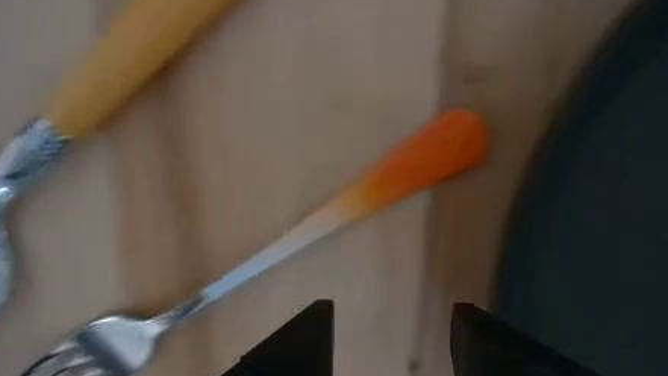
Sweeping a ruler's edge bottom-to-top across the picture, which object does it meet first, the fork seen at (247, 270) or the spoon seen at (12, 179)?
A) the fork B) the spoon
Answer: A) the fork
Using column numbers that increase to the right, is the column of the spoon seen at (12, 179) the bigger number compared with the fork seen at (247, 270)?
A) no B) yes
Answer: A) no
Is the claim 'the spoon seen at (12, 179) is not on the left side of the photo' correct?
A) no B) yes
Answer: A) no
